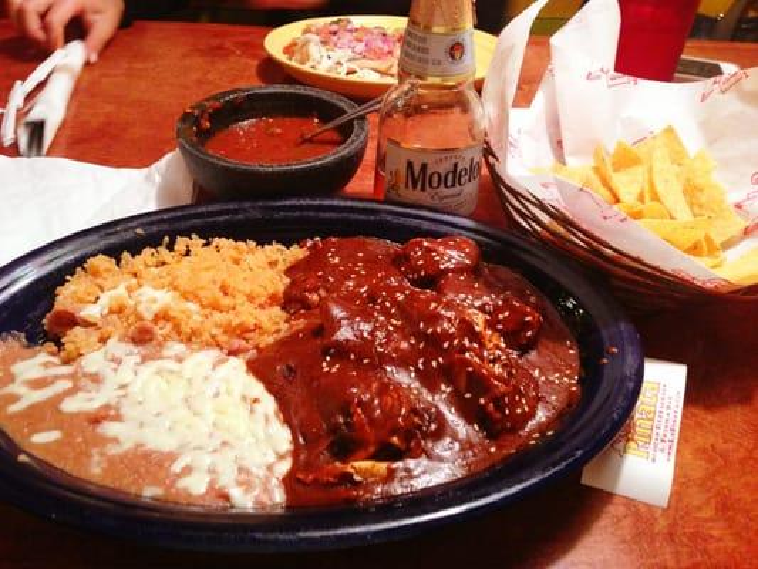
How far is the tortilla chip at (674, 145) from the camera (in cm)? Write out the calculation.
Edge pixels: (660, 130), (686, 160)
True size: about 2.7 cm
Size in the image = sqrt((686 - 660)^2 + (160 - 130)^2) = 40 px
Focal length: about 770 px
Depth = focal length * true size / size in the image = 770 * 2.7 / 40 = 52.0 cm
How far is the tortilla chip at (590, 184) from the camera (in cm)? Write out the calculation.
Edge pixels: (554, 166), (618, 199)
True size: about 4.7 cm
Size in the image = sqrt((618 - 554)^2 + (199 - 166)^2) = 72 px
Depth = focal length * true size / size in the image = 770 * 4.7 / 72 = 50.3 cm
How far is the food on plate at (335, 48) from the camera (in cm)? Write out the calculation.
Edge pixels: (284, 46), (397, 68)
True size: about 11.3 cm
Size in the image = sqrt((397 - 284)^2 + (68 - 46)^2) = 115 px
Depth = focal length * true size / size in the image = 770 * 11.3 / 115 = 75.7 cm
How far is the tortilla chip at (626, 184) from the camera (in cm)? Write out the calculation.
Edge pixels: (629, 167), (629, 203)
True size: about 2.4 cm
Size in the image = 203 - 167 = 36 px
Depth = focal length * true size / size in the image = 770 * 2.4 / 36 = 51.3 cm
